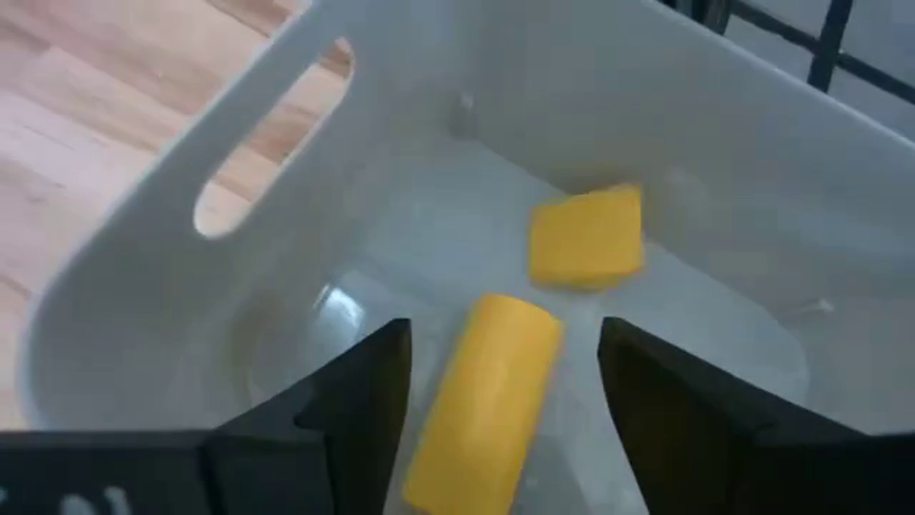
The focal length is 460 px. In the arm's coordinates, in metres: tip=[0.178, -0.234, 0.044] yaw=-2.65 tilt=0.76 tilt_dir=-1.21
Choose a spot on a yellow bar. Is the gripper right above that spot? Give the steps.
Yellow bar: at (485, 378)
Where the gripper would land: (496, 351)
Error right in the picture: about -0.002 m
Error up in the picture: about -0.007 m
Picture right, in the arm's axes = (cos(yaw), sin(yaw)) = (cos(-2.65), sin(-2.65)) = (-0.882, -0.472)
Picture up, in the arm's axes = (-sin(yaw), cos(yaw)) = (0.472, -0.882)
Move = error right * picture right + error up * picture up = -0.002 * (-0.882, -0.472) + (-0.007) * (0.472, -0.882) = (-0.002, 0.007) m
New position = tip + move = (0.178, -0.234) + (-0.002, 0.007) = (0.176, -0.227) m
Distance to move = sqrt((-0.002)^2 + 0.007^2) = 0.007 m
Lined up (within 0.02 m)? 0.007 < 0.02, so yes
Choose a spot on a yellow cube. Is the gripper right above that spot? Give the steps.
Yellow cube: at (585, 236)
Where the gripper would land: (496, 351)
Error right in the picture: about 0.035 m
Error up in the picture: about 0.042 m
Picture right, in the arm's axes = (cos(yaw), sin(yaw)) = (cos(-2.65), sin(-2.65)) = (-0.882, -0.472)
Picture up, in the arm's axes = (-sin(yaw), cos(yaw)) = (0.472, -0.882)
Move = error right * picture right + error up * picture up = 0.035 * (-0.882, -0.472) + 0.042 * (0.472, -0.882) = (-0.011, -0.054) m
New position = tip + move = (0.178, -0.234) + (-0.011, -0.054) = (0.167, -0.288) m
Distance to move = sqrt((-0.011)^2 + (-0.054)^2) = 0.055 m
Lined up (within 0.02 m)? 0.055 >= 0.02, so no
